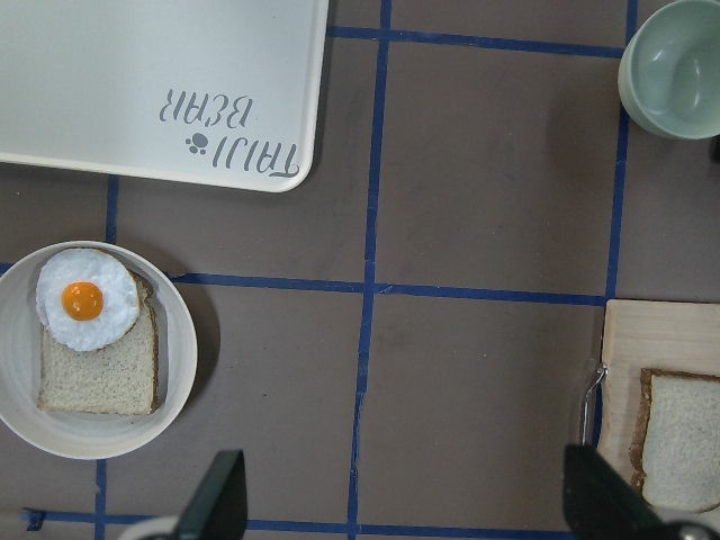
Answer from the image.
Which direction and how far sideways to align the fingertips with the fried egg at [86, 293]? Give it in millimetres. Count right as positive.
-257
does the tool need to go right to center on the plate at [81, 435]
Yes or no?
No.
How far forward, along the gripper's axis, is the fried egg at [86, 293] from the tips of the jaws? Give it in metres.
0.30
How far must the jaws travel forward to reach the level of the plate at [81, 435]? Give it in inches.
13
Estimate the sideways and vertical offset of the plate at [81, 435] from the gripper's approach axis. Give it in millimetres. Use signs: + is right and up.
[-278, -135]
